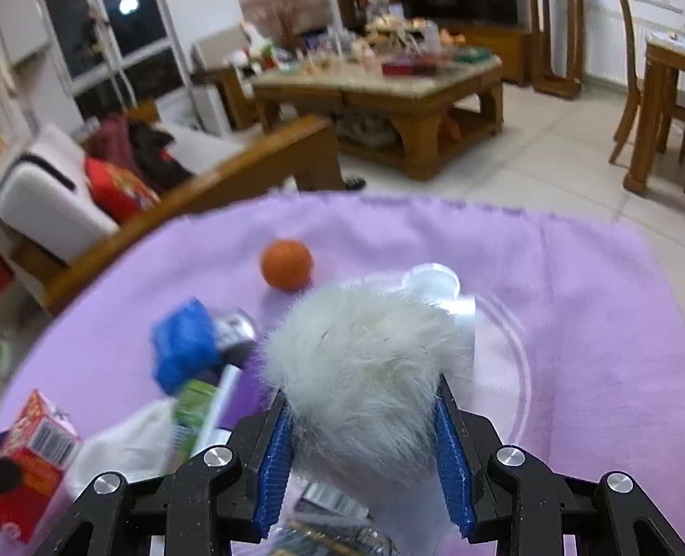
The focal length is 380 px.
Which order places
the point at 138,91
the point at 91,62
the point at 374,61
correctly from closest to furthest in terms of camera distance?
the point at 374,61 < the point at 91,62 < the point at 138,91

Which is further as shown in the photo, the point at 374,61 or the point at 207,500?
the point at 374,61

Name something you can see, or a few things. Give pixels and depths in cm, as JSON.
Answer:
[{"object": "white fluffy pompom", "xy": [366, 370], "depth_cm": 10.1}, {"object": "orange ball", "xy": [286, 265], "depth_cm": 25.8}]

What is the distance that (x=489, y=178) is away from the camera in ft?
5.395

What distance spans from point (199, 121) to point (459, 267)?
335.5 cm

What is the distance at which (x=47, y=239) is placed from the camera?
71.2cm

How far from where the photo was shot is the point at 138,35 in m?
2.470

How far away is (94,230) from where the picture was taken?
31.53 inches

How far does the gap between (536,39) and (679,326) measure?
314.6cm

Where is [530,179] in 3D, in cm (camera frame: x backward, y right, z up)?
(-158.5, 87.8, 47.5)

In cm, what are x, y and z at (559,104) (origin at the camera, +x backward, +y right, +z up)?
(-224.7, 157.4, 130.9)

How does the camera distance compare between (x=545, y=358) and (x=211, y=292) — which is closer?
(x=545, y=358)

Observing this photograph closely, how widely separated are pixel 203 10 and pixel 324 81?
213.2 cm

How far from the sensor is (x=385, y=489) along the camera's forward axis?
99 mm

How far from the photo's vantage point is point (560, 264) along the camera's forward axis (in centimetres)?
22.7

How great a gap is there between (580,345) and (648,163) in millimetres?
1796

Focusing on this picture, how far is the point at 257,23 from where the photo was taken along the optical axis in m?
3.061

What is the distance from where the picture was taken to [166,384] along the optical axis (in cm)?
19.3
